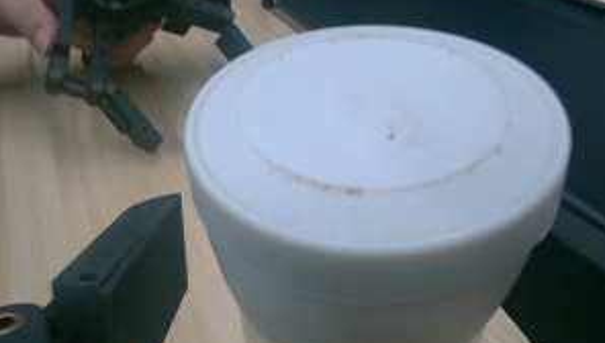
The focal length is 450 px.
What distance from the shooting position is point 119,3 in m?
0.246

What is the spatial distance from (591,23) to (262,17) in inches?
9.67

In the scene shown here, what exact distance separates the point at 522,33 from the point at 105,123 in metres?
0.289

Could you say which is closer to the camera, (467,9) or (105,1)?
(105,1)

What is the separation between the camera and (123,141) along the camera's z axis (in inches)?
10.73

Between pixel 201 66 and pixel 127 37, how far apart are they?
66 mm

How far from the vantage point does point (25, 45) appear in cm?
38.2

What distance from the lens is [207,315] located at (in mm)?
185

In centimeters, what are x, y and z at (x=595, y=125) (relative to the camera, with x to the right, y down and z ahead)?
(15.4, -2.4, 23.5)

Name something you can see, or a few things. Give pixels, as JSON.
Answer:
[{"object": "flat white lid", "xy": [379, 119]}]

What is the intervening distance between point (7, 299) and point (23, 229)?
0.042m

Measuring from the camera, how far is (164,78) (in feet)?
1.067

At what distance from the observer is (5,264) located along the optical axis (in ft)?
0.680

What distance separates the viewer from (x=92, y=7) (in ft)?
0.799

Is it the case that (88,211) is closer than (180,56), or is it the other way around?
(88,211)

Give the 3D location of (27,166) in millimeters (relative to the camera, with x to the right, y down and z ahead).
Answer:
(-162, -3, 260)

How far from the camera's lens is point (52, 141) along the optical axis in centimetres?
27.7

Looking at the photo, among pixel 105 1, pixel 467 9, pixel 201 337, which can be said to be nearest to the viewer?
pixel 201 337
